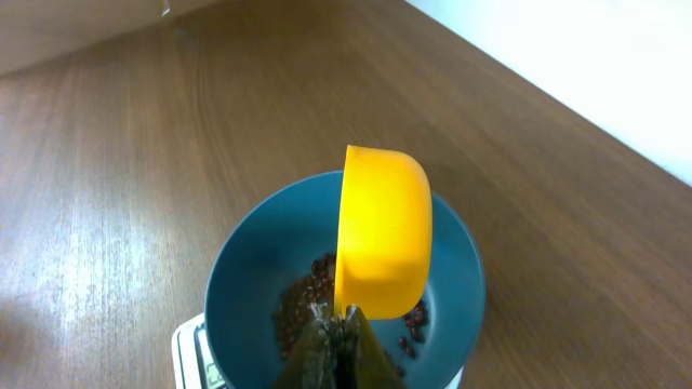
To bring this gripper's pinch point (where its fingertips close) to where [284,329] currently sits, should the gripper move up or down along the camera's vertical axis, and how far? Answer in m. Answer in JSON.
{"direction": "down", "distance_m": 0.063}

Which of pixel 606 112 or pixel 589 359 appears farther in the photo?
pixel 606 112

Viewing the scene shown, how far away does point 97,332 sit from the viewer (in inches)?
12.84

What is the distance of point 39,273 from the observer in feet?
1.249

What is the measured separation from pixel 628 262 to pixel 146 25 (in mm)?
927

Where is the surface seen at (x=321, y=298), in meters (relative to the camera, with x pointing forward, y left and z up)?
(0.267, 0.016, -0.080)

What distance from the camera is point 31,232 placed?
1.384ft

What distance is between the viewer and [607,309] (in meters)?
0.273

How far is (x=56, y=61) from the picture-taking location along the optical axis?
2.383 ft

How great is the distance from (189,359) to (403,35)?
21.43 inches

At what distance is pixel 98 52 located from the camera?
0.721 m

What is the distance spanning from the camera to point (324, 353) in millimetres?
68

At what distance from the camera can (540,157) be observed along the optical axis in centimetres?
37.7

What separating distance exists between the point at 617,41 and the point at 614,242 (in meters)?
0.196

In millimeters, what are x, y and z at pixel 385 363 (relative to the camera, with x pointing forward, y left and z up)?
(63, -8, -31)

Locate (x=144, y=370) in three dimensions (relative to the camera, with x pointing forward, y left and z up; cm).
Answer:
(29.8, 17.0, -15.1)

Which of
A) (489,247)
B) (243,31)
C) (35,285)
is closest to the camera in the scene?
(489,247)

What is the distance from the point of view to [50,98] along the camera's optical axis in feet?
2.056

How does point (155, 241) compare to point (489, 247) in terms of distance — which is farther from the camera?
point (155, 241)

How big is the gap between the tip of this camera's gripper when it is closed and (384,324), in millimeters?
171

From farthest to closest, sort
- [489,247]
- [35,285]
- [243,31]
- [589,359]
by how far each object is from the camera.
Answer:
[243,31], [35,285], [489,247], [589,359]

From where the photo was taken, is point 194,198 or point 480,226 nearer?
point 480,226

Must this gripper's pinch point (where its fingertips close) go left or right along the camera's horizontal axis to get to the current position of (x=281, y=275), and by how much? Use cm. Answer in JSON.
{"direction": "left", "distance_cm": 4.8}

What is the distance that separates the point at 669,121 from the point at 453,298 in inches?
11.31

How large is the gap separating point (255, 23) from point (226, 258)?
1.961 feet

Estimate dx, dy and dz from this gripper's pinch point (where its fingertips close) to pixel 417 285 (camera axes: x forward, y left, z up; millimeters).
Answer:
(19, -24, 5)
